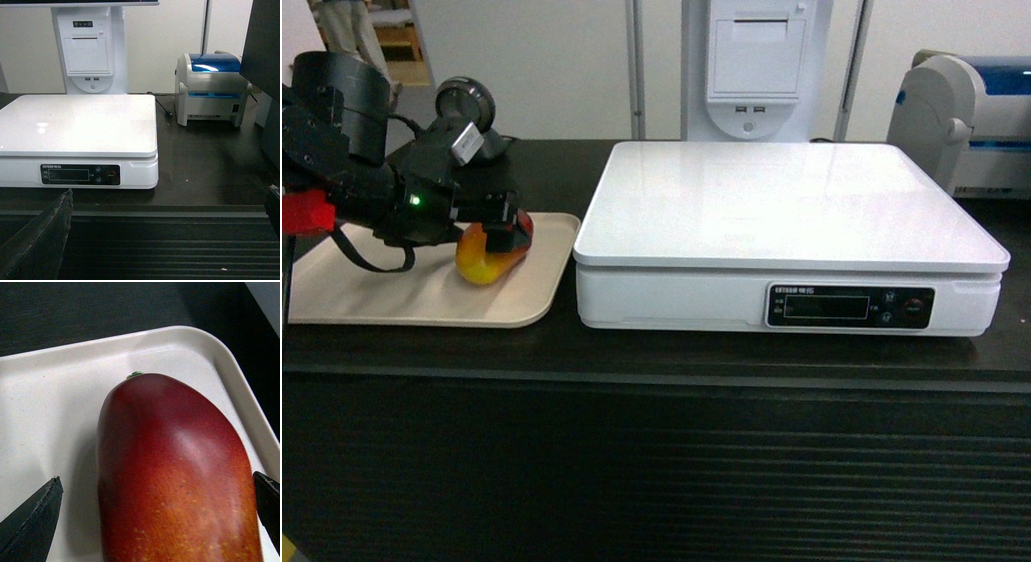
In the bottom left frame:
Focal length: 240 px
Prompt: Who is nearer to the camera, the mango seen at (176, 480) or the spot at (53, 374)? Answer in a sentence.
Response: Between the mango seen at (176, 480) and the spot at (53, 374), the one that comes first in depth is the mango seen at (176, 480).

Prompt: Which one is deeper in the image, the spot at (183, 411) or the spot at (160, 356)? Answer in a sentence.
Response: Between the spot at (160, 356) and the spot at (183, 411), the greater distance from the camera belongs to the spot at (160, 356).

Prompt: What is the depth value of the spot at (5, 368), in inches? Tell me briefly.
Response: The depth at the spot at (5, 368) is 5.5 inches.

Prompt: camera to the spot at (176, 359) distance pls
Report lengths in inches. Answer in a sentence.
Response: Measured from the camera, the spot at (176, 359) is 6.2 inches away.

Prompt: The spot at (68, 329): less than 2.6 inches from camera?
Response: no

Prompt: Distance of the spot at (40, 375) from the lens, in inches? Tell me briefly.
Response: The depth of the spot at (40, 375) is 5.7 inches.

